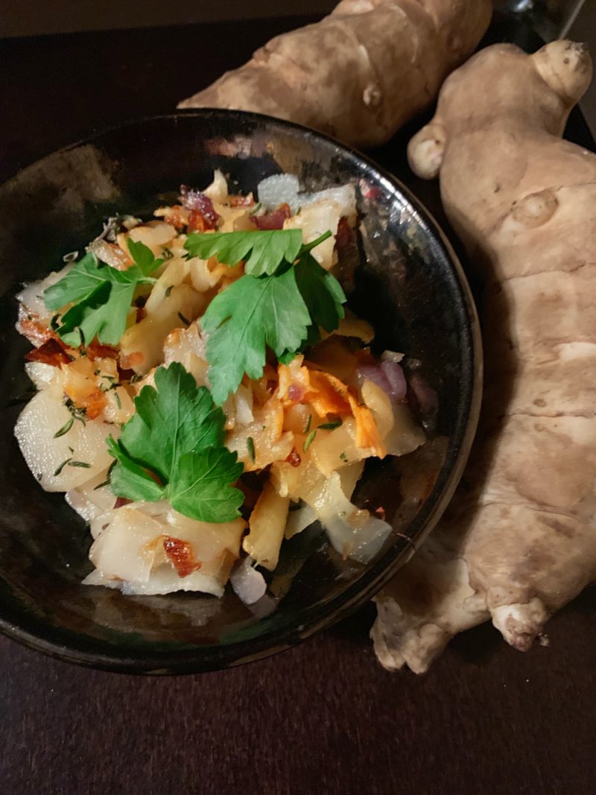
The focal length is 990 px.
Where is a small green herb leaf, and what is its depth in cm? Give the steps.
Position in the image: (178, 451)
Endpoints: (156, 371), (208, 521)
Size in pixels = √((208 - 156)² + (521 - 371)²) = 159 px
True size ≈ 4.1 cm
Distance from the camera = focal length · true size / size in pixels = 990 · 4.1 / 159 = 25.5 cm
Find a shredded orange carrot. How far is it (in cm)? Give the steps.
Position in the image: (328, 400)
Endpoints: (278, 366), (386, 449)
Size in pixels = √((386 - 278)² + (449 - 366)²) = 136 px
True size ≈ 3.6 cm
Distance from the camera = focal length · true size / size in pixels = 990 · 3.6 / 136 = 26.2 cm
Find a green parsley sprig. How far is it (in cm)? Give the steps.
Position in the image: (264, 302)
Endpoints: (217, 402), (297, 229)
Size in pixels = √((297 - 217)² + (402 - 229)²) = 191 px
True size ≈ 5.0 cm
Distance from the camera = focal length · true size / size in pixels = 990 · 5.0 / 191 = 25.9 cm
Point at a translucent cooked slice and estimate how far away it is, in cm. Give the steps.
Position in the image: (267, 527)
Endpoints: (261, 565), (273, 486)
Size in pixels = √((273 - 261)² + (565 - 486)²) = 80 px
True size ≈ 2.1 cm
Distance from the camera = focal length · true size / size in pixels = 990 · 2.1 / 80 = 26.0 cm
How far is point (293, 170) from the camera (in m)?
0.297
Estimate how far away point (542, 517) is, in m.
0.270
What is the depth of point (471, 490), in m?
0.282
